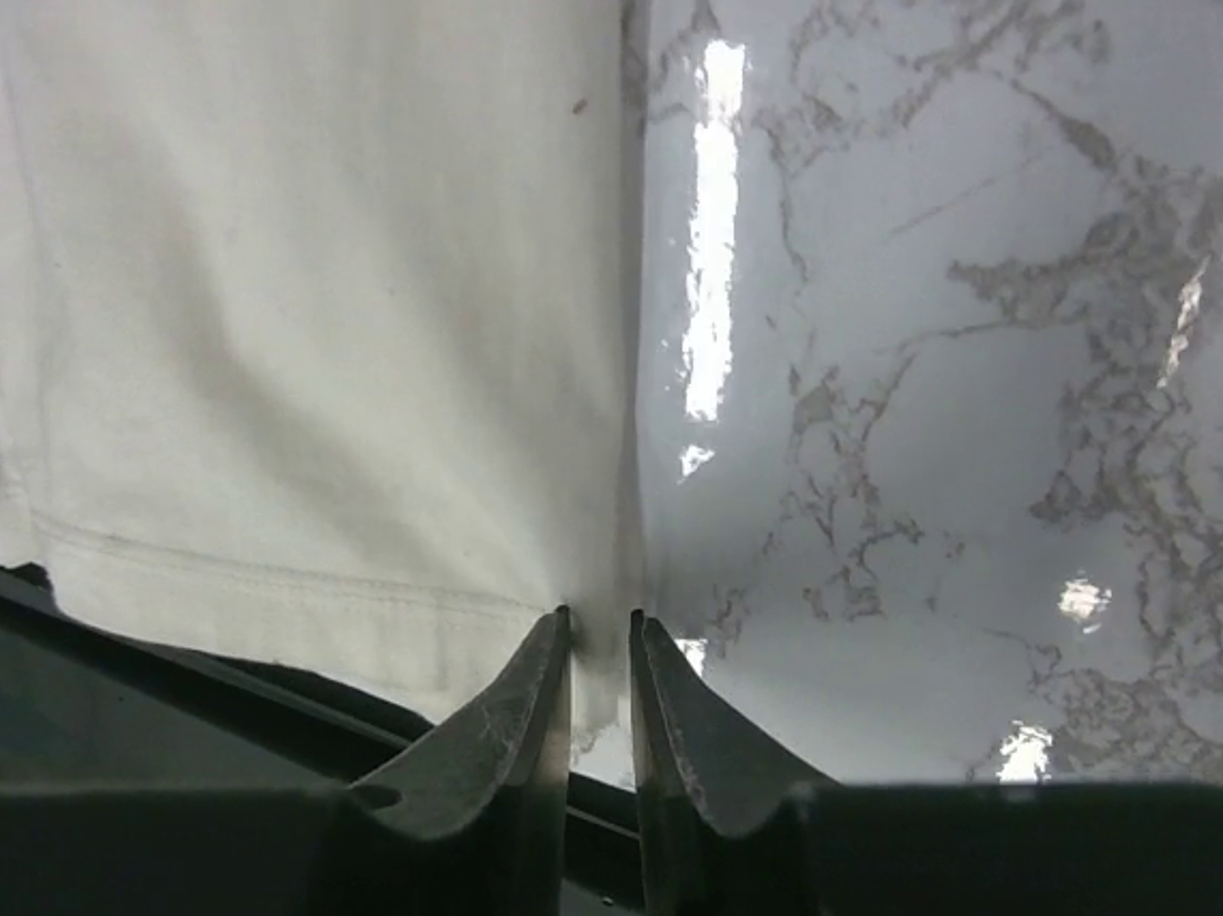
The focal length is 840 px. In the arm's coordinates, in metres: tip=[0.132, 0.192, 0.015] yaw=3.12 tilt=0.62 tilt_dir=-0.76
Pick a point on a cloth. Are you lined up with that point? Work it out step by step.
Cloth: at (277, 333)
Where the gripper would land if lowered straight down: (614, 617)
Error right in the image ≈ -0.070 m
Error up in the image ≈ 0.045 m
Image right, in the arm's axes = (cos(yaw), sin(yaw)) = (cos(3.12), sin(3.12)) = (-1.000, 0.022)
Image up, in the arm's axes = (-sin(yaw), cos(yaw)) = (-0.022, -1.000)
Move = error right × image right + error up × image up = -0.070 × (-1.000, 0.022) + 0.045 × (-0.022, -1.000) = (0.069, -0.047) m
Goal = tip + move = (0.132, 0.192) + (0.069, -0.047) = (0.201, 0.145) m
Distance to move = √(0.069² + (-0.047)²) = 0.083 m
Lined up (within 0.02 m)? 0.083 ≥ 0.02, so no
